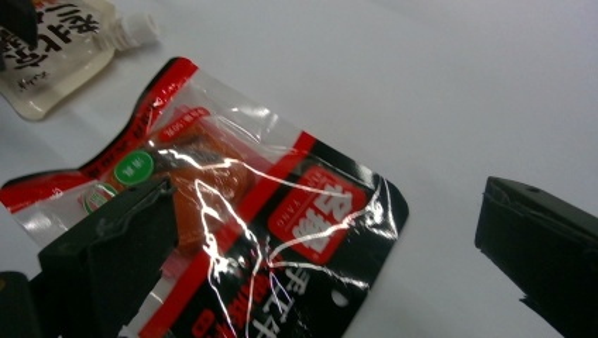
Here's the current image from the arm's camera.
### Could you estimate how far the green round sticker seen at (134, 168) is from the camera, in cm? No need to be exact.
14 cm

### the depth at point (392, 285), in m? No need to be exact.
0.14 m

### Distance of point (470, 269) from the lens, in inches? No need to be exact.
6 in

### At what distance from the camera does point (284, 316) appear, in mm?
124 mm

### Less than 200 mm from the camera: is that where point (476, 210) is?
yes

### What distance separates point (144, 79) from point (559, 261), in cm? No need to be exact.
22 cm

